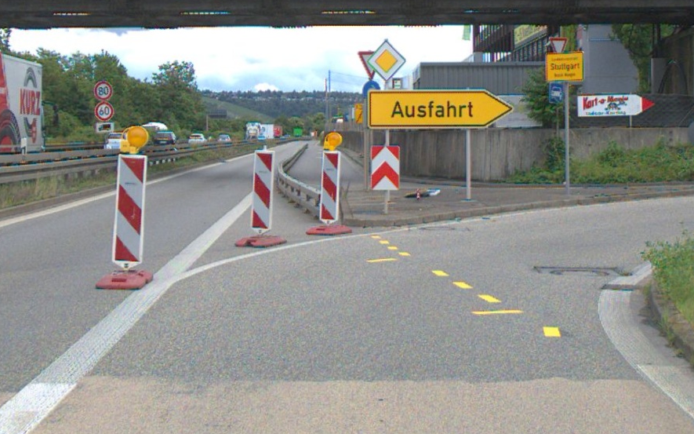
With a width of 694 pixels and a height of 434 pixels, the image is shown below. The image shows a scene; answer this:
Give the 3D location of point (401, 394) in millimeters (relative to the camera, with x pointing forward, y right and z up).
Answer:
(7785, 328, -1027)

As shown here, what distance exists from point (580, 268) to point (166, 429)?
9745mm

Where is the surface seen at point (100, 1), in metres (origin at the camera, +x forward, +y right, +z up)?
(43.13, -8.44, 7.02)

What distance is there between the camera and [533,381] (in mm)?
8252

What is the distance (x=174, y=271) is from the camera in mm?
14126

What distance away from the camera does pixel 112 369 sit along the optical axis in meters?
8.46

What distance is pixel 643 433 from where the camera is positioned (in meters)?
6.78

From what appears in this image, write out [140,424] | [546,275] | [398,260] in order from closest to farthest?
[140,424]
[546,275]
[398,260]

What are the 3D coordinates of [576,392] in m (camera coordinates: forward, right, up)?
(7.90, 1.42, -1.03)

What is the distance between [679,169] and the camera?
36302 millimetres

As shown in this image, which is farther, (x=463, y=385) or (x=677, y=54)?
(x=677, y=54)

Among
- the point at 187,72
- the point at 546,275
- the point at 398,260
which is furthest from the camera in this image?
the point at 398,260

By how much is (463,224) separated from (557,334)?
39.6 ft

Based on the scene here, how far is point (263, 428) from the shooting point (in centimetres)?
684

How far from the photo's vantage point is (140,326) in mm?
10252

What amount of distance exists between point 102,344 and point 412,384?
2616mm

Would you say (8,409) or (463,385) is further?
(463,385)

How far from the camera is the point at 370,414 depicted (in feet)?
23.4

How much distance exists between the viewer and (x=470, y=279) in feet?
45.7

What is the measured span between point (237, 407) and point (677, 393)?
8.92ft

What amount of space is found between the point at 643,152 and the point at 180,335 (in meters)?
30.9

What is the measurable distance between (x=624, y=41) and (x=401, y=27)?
26.3 meters

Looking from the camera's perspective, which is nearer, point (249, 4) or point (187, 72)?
point (187, 72)
